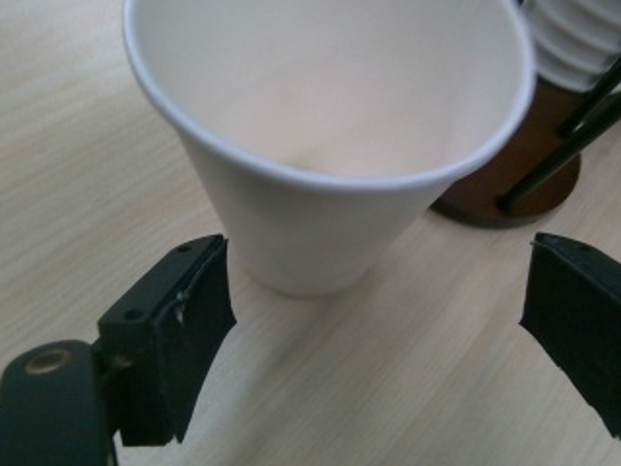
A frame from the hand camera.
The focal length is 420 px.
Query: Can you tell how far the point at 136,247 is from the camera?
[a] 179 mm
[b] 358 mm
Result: a
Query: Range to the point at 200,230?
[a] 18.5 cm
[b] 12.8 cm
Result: a
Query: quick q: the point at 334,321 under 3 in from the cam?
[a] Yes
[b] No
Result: b
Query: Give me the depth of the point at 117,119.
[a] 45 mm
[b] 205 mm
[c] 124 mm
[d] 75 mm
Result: b
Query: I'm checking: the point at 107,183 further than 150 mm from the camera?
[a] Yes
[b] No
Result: a
